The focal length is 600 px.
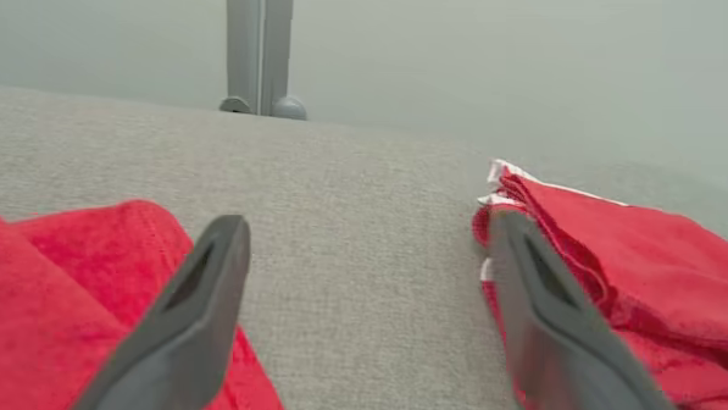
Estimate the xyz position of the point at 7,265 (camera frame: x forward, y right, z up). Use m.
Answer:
(0.197, -0.118, -0.020)

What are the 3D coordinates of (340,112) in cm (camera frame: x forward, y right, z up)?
(74.8, -2.9, 11.6)

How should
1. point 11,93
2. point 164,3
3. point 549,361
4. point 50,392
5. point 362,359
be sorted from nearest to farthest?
point 549,361 → point 50,392 → point 362,359 → point 11,93 → point 164,3

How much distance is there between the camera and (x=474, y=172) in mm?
406

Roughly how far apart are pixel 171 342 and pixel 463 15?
0.656 metres

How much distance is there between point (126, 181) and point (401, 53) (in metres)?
0.441

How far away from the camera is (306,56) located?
2.322ft

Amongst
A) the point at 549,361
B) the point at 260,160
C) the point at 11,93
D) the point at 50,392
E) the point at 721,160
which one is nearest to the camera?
the point at 549,361

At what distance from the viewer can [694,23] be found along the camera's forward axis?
676 millimetres

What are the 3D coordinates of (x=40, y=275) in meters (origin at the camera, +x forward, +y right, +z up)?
(0.200, -0.109, -0.024)

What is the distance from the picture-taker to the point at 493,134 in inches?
29.93

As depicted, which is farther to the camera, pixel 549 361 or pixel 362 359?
pixel 362 359

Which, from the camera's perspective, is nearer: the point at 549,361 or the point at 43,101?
the point at 549,361

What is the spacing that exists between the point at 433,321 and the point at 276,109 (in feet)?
1.685

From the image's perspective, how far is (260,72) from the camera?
0.718 meters

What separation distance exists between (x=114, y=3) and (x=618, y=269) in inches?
24.74

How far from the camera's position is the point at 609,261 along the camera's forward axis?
0.232 metres

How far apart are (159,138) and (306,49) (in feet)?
1.165

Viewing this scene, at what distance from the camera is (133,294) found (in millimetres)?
247

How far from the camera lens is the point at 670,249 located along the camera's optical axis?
0.309 m

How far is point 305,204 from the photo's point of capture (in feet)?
1.123

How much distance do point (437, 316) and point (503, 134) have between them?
515mm

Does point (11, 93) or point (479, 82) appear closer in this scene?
point (11, 93)
